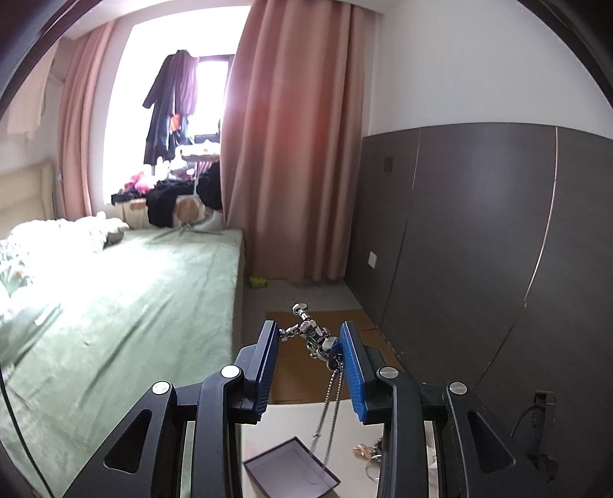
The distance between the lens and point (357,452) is 33.1 cm.
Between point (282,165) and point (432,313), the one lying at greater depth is point (282,165).
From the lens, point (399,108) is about 107.5 cm away.
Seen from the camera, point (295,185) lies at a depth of 149.6 cm.
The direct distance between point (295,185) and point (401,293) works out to 94.3 cm.
